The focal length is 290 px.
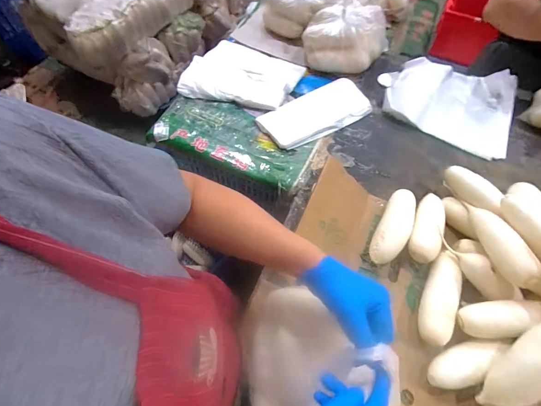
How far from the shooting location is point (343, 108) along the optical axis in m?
0.801

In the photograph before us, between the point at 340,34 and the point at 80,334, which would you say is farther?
the point at 340,34

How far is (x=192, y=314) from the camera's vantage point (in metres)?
0.264

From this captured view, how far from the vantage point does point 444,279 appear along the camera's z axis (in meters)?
0.542

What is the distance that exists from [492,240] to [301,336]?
0.409 m

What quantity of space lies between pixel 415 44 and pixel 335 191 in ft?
2.378

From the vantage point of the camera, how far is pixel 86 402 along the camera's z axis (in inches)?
7.23

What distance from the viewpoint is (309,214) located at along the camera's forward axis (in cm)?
56.2

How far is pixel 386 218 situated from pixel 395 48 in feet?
2.315

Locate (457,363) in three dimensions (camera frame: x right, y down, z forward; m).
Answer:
(0.313, 0.269, 0.482)

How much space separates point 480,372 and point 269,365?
13.59 inches

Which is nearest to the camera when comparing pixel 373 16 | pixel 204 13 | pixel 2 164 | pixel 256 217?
pixel 2 164

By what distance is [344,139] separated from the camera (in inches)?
30.52

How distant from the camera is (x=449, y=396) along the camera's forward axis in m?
0.496

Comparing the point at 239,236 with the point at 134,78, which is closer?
the point at 239,236

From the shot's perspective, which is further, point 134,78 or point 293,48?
point 134,78

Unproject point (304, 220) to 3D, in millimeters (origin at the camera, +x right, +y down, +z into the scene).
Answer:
(66, 35, 556)

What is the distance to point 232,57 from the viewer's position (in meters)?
0.891

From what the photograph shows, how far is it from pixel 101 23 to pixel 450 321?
5.571 ft

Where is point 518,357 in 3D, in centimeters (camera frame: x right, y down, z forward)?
(38.0, 23.6, 44.0)

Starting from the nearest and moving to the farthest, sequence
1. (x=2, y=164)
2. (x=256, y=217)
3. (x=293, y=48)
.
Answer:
(x=2, y=164) → (x=256, y=217) → (x=293, y=48)

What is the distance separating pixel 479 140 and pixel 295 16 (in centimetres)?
68.3

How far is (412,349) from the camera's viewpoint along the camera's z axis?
52.8cm
